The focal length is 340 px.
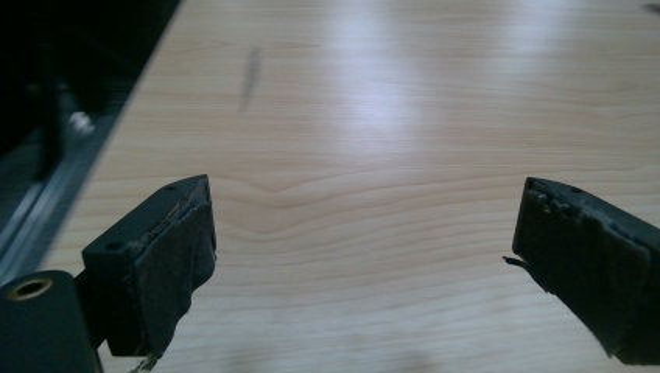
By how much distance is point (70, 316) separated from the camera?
0.174 feet

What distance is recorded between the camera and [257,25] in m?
0.295

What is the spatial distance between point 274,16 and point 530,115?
0.762 ft

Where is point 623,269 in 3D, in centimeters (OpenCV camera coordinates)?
(5.6, 1.6, 6.4)

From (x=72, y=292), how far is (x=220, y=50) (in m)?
0.242

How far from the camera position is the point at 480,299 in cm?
13.9

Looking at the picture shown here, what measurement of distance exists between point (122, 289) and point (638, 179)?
256 millimetres

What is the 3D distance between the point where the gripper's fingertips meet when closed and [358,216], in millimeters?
50

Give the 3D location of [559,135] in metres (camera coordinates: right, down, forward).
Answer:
(0.149, -0.033, 0.218)

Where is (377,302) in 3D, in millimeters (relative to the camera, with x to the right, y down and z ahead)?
(19, 46, 135)

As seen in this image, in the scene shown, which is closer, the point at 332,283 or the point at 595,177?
the point at 332,283

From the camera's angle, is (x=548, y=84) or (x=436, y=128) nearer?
(x=436, y=128)

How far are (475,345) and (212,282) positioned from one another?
0.105 m

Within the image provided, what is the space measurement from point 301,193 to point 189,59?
0.154 metres

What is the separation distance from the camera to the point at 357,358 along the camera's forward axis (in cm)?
12.1

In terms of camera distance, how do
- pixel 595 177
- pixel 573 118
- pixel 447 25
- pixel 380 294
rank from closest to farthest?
pixel 380 294, pixel 595 177, pixel 573 118, pixel 447 25

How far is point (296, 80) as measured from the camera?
241mm

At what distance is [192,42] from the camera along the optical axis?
0.267m

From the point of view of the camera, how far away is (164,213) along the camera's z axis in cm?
7.1

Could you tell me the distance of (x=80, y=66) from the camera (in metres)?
1.098

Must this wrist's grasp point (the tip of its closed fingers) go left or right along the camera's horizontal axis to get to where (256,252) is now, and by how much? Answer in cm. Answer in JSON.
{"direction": "left", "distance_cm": 4.2}

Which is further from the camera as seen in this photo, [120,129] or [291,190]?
[120,129]

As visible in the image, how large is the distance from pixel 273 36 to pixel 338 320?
0.242m

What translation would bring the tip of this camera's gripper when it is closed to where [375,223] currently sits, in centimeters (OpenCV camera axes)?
(1.2, 1.0, 4.8)

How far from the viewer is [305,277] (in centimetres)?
14.0

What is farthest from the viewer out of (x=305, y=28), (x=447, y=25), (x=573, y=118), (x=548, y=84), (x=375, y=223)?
(x=447, y=25)

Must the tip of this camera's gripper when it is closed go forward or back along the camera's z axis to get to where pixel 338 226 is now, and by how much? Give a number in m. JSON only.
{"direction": "forward", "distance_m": 0.045}
